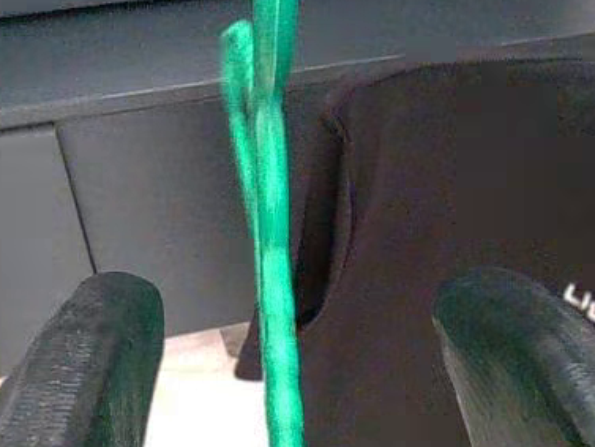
Let me know the depth of the point at [41, 105]. Reply in plain English.

0.512 metres.

At what distance from the camera does the point at [82, 195] appear? Reply in plain English.

Roughly 0.579 metres from the viewpoint.

What is the distance between the camera and the point at [420, 75]? Reply in plain English.

Its depth is about 0.274 metres.

